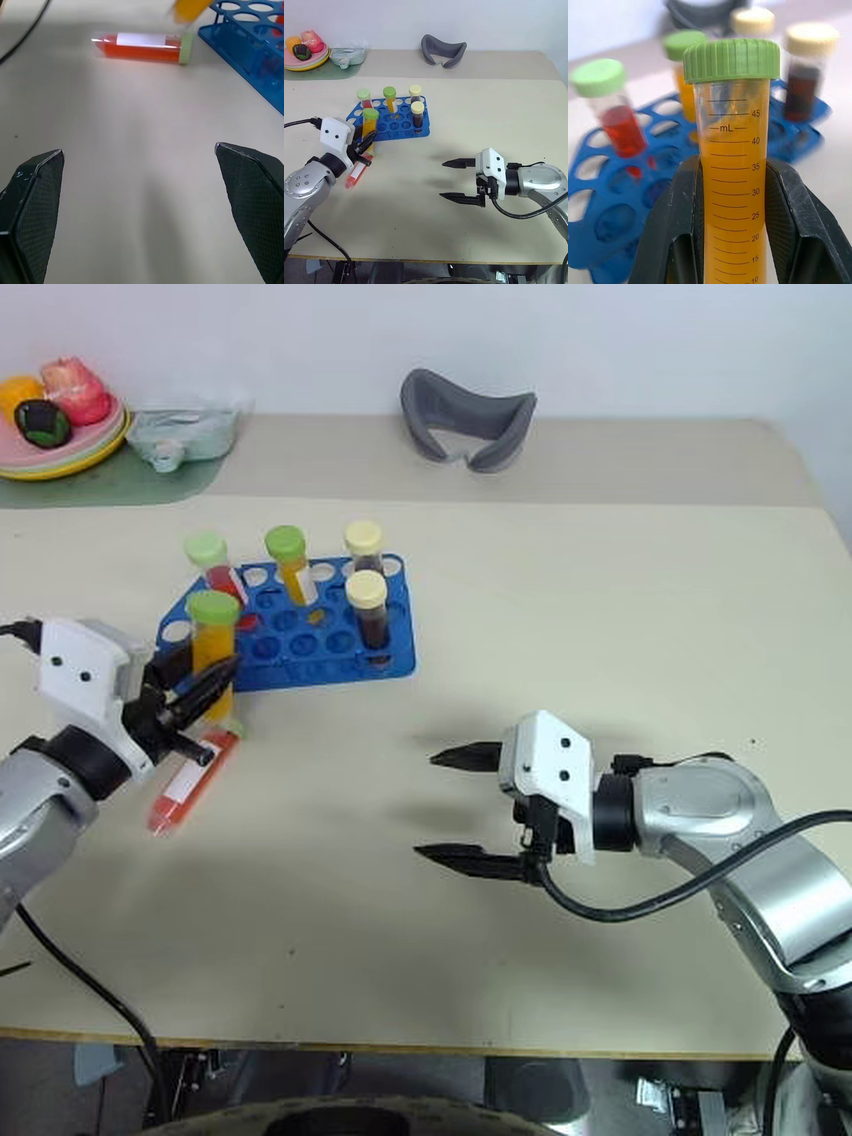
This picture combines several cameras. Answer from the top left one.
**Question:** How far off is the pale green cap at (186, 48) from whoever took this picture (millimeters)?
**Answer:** 279 millimetres

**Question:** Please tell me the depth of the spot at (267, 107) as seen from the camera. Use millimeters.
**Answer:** 252 millimetres

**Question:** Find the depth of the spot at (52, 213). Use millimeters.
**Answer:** 80 millimetres

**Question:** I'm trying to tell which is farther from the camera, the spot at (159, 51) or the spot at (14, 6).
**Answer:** the spot at (14, 6)

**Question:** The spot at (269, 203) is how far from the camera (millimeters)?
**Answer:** 71 millimetres

